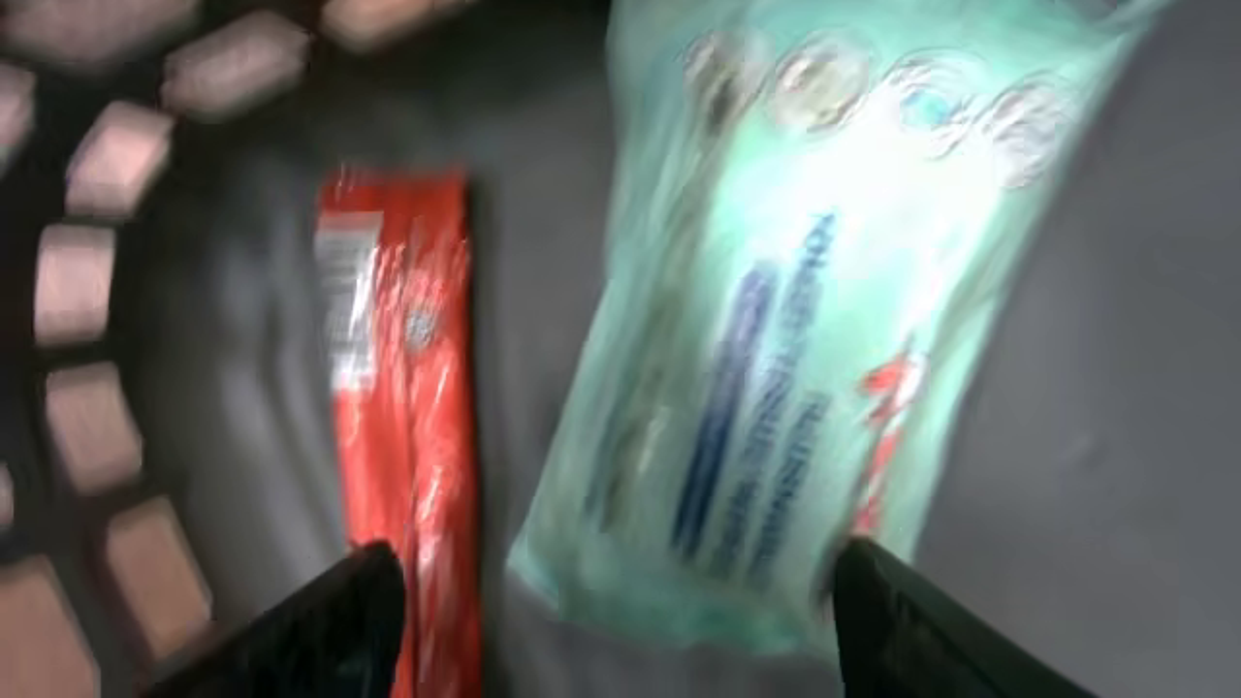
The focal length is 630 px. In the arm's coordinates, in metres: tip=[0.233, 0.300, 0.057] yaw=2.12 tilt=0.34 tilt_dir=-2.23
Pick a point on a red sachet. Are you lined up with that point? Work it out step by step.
Red sachet: at (390, 235)
Going straight down, the gripper lands at: (642, 473)
Offset right in the picture ≈ -0.054 m
Offset up in the picture ≈ 0.052 m
Picture right, in the arm's axes = (cos(yaw), sin(yaw)) = (cos(2.12), sin(2.12)) = (-0.522, 0.853)
Picture up, in the arm's axes = (-sin(yaw), cos(yaw)) = (-0.853, -0.522)
Move = offset right · picture right + offset up · picture up = -0.054 · (-0.522, 0.853) + 0.052 · (-0.853, -0.522) = (-0.016, -0.073) m
Goal = tip + move = (0.233, 0.300) + (-0.016, -0.073) = (0.217, 0.227) m
Distance to move = √((-0.016)² + (-0.073)²) = 0.075 m
Lined up (within 0.02 m)? 0.075 ≥ 0.02, so no
